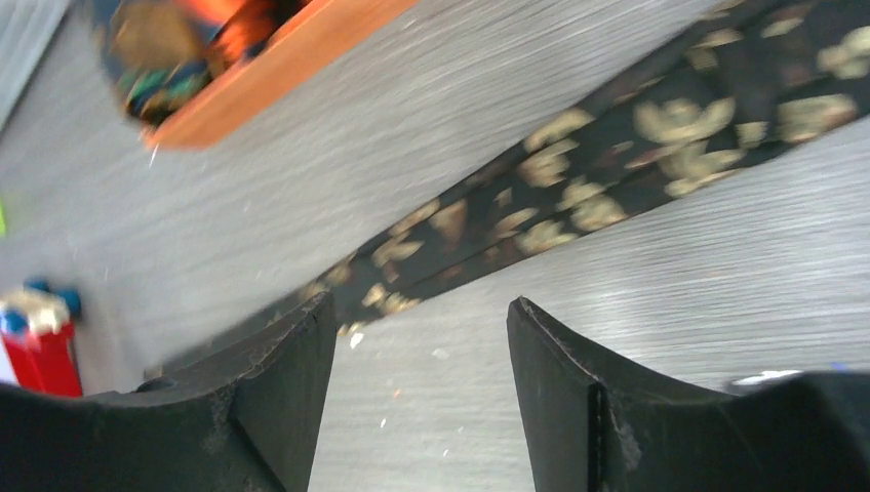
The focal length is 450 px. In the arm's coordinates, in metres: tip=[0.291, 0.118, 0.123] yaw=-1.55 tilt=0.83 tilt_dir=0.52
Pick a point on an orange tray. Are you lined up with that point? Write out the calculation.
Orange tray: at (333, 23)
Going straight down, the gripper lands at: (512, 256)
Error right in the picture: about -0.091 m
Error up in the picture: about 0.123 m
Picture right, in the arm's axes = (cos(yaw), sin(yaw)) = (cos(-1.55), sin(-1.55)) = (0.021, -1.000)
Picture up, in the arm's axes = (-sin(yaw), cos(yaw)) = (1.000, 0.021)
Move = error right * picture right + error up * picture up = -0.091 * (0.021, -1.000) + 0.123 * (1.000, 0.021) = (0.121, 0.094) m
Target = tip + move = (0.291, 0.118) + (0.121, 0.094) = (0.412, 0.212) m
Distance to move = sqrt(0.121^2 + 0.094^2) = 0.153 m
Lined up (within 0.02 m)? 0.153 >= 0.02, so no
